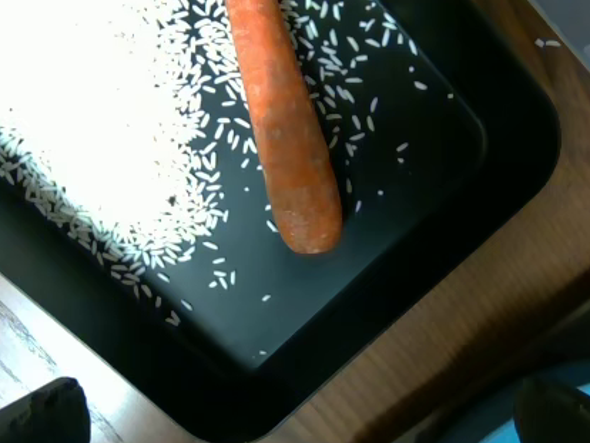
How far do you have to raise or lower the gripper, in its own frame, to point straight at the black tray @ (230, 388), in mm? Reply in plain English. Move the gripper 88 millimeters down.
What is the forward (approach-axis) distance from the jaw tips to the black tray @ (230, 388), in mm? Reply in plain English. 95 millimeters along the approach axis.
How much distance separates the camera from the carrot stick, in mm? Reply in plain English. 179 millimeters from the camera.
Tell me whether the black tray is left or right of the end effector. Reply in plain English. For the black tray, it's left.
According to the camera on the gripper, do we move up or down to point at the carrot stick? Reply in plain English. The answer is up.
